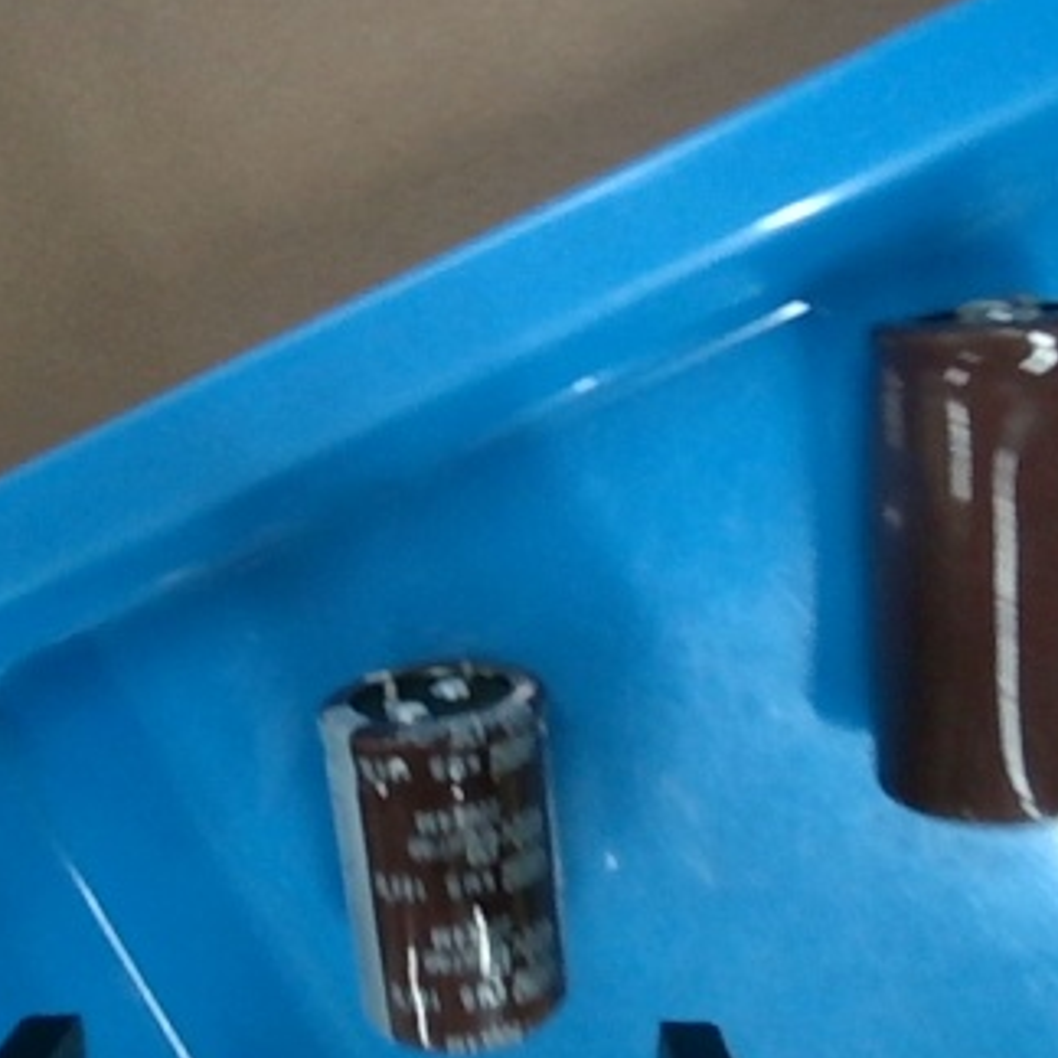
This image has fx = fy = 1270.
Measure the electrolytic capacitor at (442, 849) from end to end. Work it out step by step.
Real size ≈ 5.1 cm
Edge pixels: (428, 664), (457, 1048)
Apparent size = √((457 − 428)² + (1048 − 664)²) = 385 px
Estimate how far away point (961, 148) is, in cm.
12.9
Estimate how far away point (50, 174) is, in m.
0.167
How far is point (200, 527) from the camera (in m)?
0.151
